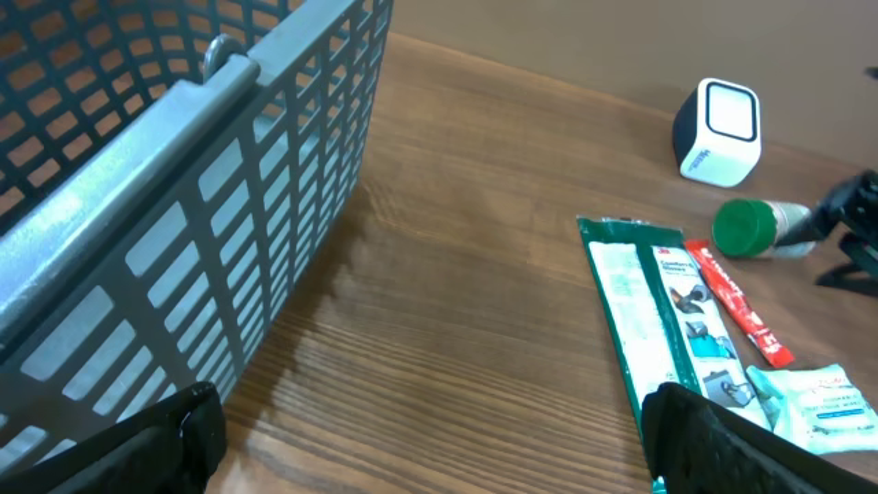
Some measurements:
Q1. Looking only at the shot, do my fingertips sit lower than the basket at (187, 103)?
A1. Yes.

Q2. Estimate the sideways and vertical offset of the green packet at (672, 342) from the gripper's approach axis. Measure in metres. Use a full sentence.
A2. The sideways and vertical offset from the gripper's axis to the green packet at (672, 342) is 0.225 metres to the right and 0.198 metres down.

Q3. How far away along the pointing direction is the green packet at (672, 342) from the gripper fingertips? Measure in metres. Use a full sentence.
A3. In the pointing direction, the distance still to close between the jaws and the green packet at (672, 342) is 0.275 metres.

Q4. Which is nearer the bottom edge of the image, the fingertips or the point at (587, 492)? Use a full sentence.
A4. The point at (587, 492) is nearer the bottom of the image than the fingertips.

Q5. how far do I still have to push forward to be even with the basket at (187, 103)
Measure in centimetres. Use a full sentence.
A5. The approach-axis offset between the TCP and the basket at (187, 103) is 7.2 centimetres.

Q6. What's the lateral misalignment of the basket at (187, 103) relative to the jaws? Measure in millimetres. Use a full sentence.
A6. Centering the tool tip on the basket at (187, 103) calls for a sideways translation of 78 millimetres to the left.

